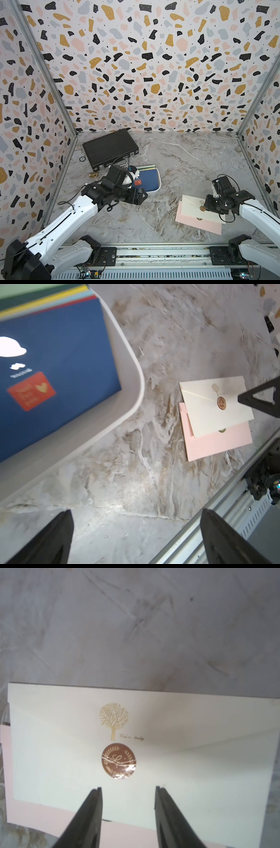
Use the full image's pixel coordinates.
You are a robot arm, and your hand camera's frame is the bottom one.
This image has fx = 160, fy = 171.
Question: Is the pointing axis of your fingers within 0.7 inches of the cream envelope near (174, 738)? Format: JSON
Answer: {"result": false}

Question: Along the approach vector, what's the offset from the TCP to the cream envelope near (174, 738)? [inches] Format: JSON
Answer: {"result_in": 1.4}

